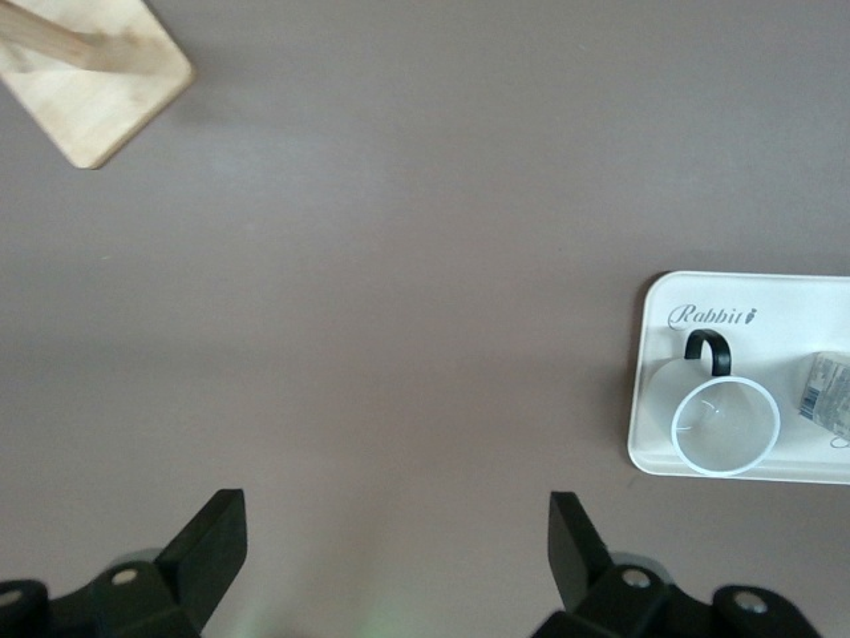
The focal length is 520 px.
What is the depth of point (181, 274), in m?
0.550
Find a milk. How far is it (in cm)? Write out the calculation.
Pixel: (830, 394)
Endpoints: (824, 352), (824, 427)
Size in the image = 427 - 352 = 75 px
Actual size: about 7.6 cm
Distance = focal length * actual size / size in the image = 520 * 7.6 / 75 = 52.7 cm
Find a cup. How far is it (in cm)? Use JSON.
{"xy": [723, 429], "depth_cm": 53.0}
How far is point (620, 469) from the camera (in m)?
0.569
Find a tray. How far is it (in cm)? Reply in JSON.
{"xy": [784, 338], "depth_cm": 52.7}
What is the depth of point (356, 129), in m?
0.510
